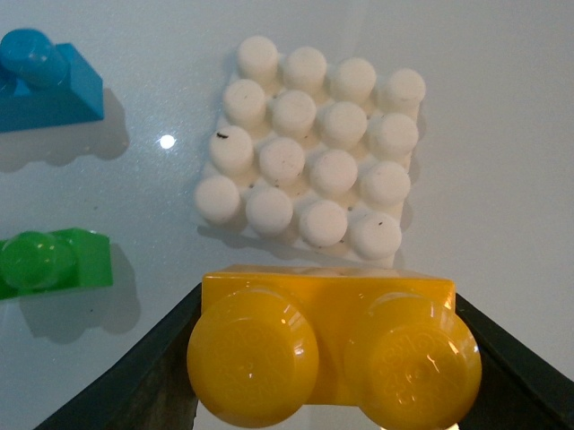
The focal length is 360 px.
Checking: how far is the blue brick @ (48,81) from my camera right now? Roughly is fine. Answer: The blue brick @ (48,81) sits about 189 mm away.
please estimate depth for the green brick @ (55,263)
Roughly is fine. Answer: I'd estimate 163 mm.
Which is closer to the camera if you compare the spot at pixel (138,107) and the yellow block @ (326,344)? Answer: It's the yellow block @ (326,344).
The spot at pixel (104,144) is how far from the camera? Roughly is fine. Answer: It's about 231 mm away.
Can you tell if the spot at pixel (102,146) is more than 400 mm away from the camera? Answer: No.
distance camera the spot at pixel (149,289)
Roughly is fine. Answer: Roughly 213 mm.
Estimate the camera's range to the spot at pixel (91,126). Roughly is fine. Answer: The depth is 233 mm.
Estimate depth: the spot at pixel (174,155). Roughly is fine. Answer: That's 232 mm.
